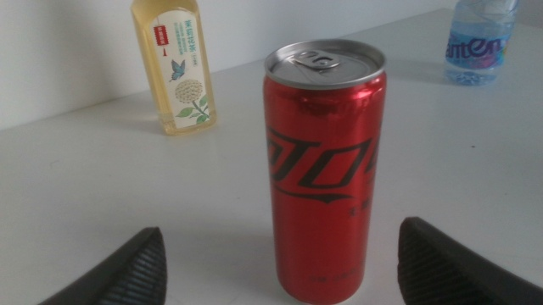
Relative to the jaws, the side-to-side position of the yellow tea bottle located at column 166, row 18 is 97 mm to the left.
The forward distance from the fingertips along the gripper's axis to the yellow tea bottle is 269 mm.
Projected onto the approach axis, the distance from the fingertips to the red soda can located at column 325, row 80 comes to 56 mm.
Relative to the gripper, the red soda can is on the right.
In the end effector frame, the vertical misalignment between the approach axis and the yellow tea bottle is 55 mm up.
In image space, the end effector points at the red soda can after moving up.
